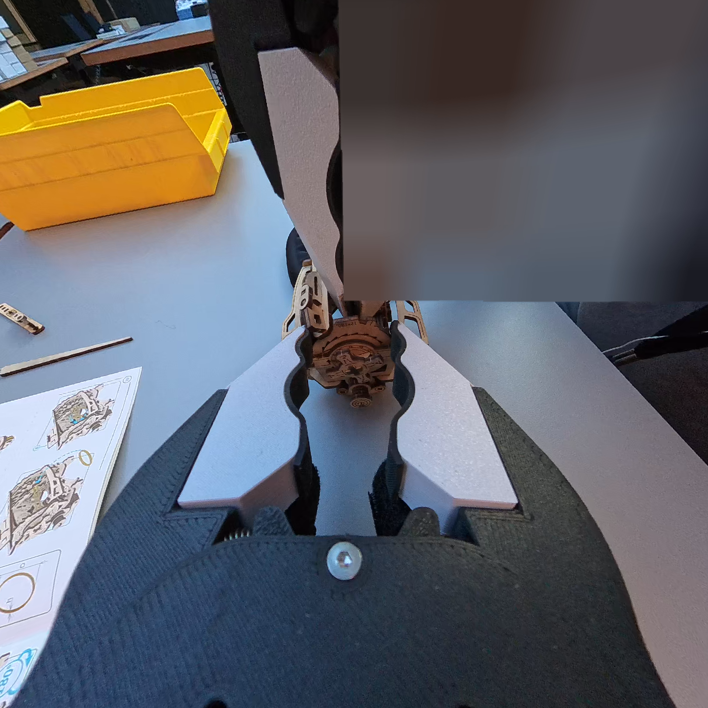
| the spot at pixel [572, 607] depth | 4.8 cm |
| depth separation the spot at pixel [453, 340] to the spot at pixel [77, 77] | 271.4 cm |
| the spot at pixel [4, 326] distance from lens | 28.0 cm |
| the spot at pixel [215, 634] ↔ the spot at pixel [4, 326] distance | 39.6 cm |
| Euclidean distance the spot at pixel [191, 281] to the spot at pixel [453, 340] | 25.2 cm |
